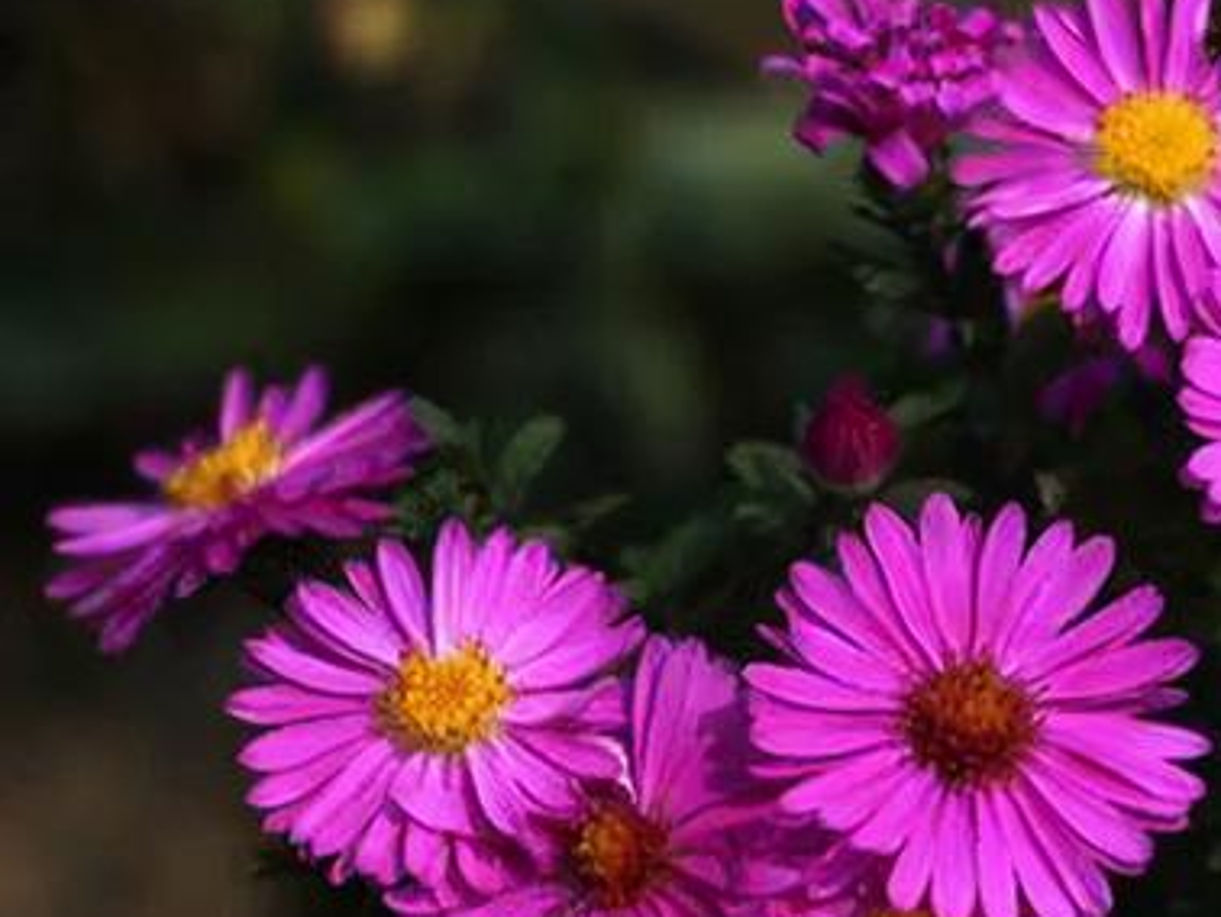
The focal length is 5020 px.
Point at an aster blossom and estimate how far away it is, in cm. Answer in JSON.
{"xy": [977, 715], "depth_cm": 39.1}
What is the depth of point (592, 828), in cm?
39.4
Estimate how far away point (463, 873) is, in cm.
39.3
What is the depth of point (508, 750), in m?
0.39
